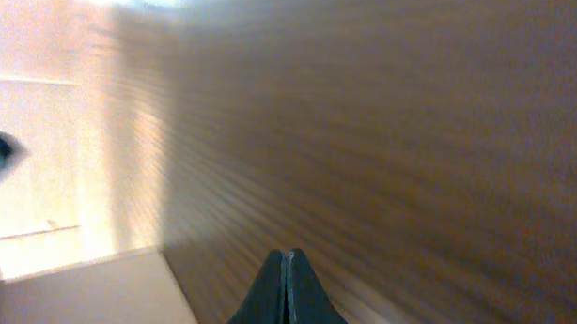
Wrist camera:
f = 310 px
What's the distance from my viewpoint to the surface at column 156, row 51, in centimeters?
Around 23.5 cm
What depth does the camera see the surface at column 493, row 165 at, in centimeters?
Around 6.7 cm
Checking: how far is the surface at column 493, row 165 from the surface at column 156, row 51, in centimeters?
Around 24.0 cm
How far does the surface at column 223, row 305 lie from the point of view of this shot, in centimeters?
Around 16.7 cm
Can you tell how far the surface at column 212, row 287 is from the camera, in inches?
Around 6.9 in
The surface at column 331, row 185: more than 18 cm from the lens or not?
No
